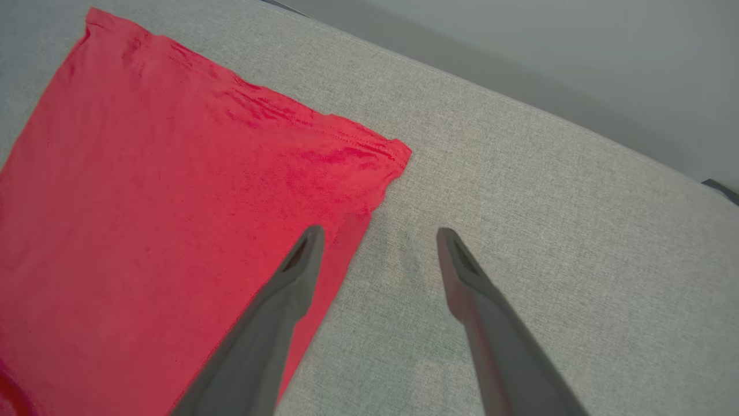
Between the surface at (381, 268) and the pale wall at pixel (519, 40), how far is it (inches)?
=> 13.4
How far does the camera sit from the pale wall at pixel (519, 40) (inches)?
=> 13.8
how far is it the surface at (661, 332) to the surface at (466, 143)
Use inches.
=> 9.0
